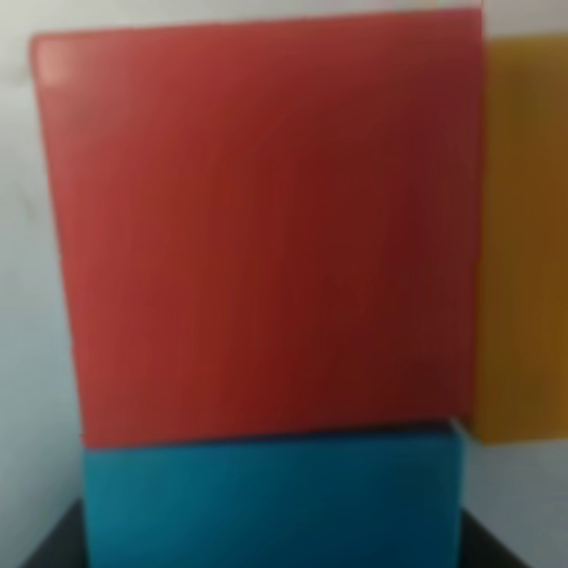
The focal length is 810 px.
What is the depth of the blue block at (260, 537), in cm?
9.4
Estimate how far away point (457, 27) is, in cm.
8.0
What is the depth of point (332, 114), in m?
0.082
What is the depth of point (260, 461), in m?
0.091
